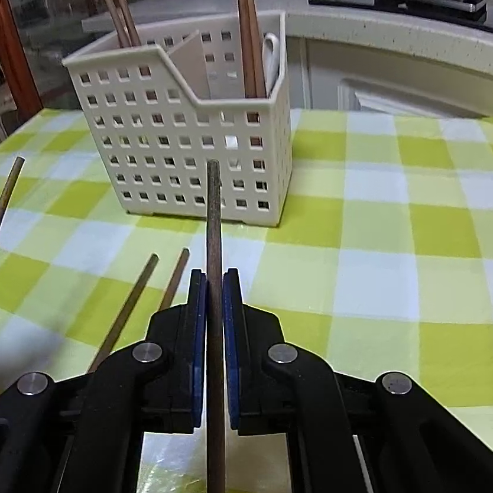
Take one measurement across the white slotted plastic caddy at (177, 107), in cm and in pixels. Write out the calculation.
Physical size ~ 16.2 cm
Opposite edges: (173, 21), (183, 215)
Size in the image = sqrt((183 - 173)**2 + (215 - 21)**2) = 194 px
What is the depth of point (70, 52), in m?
1.182
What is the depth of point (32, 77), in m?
1.095
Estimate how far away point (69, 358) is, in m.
0.212
